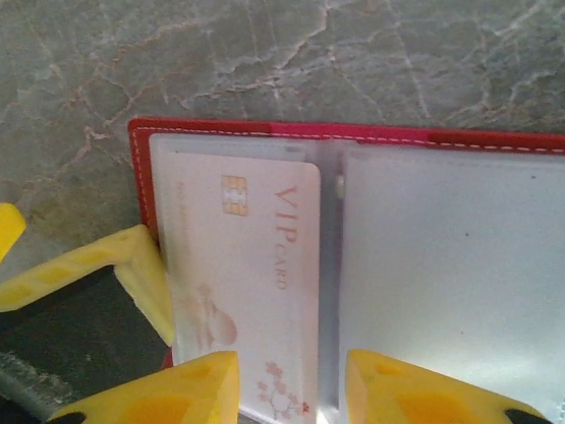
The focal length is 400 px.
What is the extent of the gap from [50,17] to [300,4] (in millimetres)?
106

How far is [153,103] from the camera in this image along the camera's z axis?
0.135 m

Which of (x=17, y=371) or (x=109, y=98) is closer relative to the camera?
(x=17, y=371)

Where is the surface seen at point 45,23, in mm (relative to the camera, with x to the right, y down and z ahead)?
(-90, -71, 152)

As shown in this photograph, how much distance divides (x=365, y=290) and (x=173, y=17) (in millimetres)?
98

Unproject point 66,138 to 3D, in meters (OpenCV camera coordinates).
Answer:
(-0.089, -0.030, 0.165)

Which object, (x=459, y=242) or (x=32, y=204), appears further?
(x=32, y=204)

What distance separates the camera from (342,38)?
0.097 meters

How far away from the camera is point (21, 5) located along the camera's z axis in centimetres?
15.6

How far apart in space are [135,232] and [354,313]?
0.252 feet

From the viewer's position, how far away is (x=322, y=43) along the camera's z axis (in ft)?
0.328

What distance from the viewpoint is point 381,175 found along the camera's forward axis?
3.82 inches

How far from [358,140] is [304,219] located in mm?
25

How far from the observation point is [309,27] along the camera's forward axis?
0.101 metres

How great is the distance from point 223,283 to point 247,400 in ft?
0.139

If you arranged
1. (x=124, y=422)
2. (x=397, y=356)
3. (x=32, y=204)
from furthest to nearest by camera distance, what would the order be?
(x=32, y=204) → (x=397, y=356) → (x=124, y=422)

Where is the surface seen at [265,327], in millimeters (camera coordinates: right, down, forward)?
(-5, 36, 122)

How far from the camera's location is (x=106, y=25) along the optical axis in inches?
5.38

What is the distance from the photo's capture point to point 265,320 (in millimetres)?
122

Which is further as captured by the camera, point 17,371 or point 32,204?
point 32,204

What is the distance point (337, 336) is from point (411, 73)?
2.88 inches

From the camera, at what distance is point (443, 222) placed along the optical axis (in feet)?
0.302

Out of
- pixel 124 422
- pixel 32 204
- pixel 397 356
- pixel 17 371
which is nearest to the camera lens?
pixel 124 422
